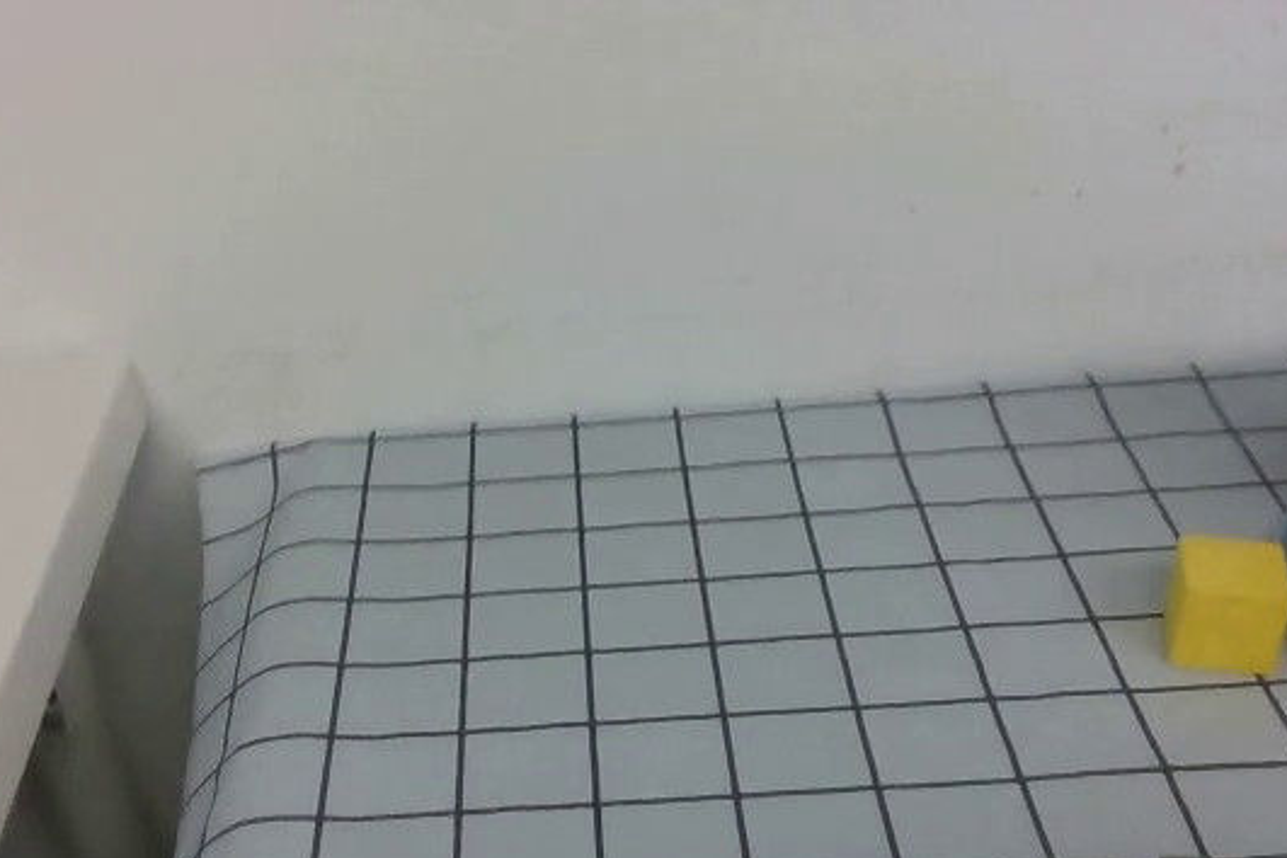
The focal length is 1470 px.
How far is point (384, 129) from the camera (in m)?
0.65
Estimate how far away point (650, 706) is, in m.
0.57
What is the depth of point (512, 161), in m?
0.66
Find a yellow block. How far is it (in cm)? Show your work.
Position in the image: (1230, 599)
Edge pixels: (1224, 670), (1236, 540)
Span in pixels = sqrt((1236 - 1224)**2 + (670 - 540)**2) = 131 px
True span ~ 5.0 cm
Distance from the camera = focal length * true span / span in pixels = 1470 * 5.0 / 131 = 56.1 cm
